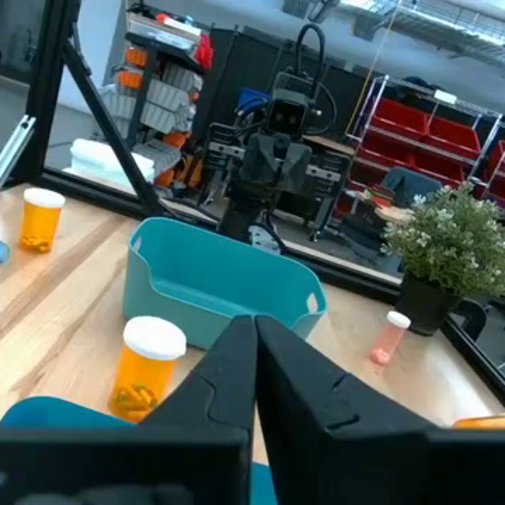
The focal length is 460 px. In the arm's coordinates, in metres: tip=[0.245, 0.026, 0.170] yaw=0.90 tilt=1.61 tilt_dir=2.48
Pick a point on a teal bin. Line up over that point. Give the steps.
Teal bin: pixel (202, 279)
Going straight down, the gripper lands: below the image
Error right in the image ≈ 0.031 m
Error up in the image ≈ 0.413 m
Image right, in the arm's axes = (cos(yaw), sin(yaw)) = (cos(0.90), sin(0.90)) = (0.622, 0.783)
Image up, in the arm's axes = (-sin(yaw), cos(yaw)) = (-0.783, 0.622)
Move = error right × image right + error up × image up = 0.031 × (0.622, 0.783) + 0.413 × (-0.783, 0.622) = (-0.304, 0.281) m
New position = tip + move = (0.245, 0.026) + (-0.304, 0.281) = (-0.059, 0.307) m
Length of the move = √((-0.304)² + 0.281²) = 0.414 m
Already lined up (within 0.02 m)? 0.414 ≥ 0.02, so no
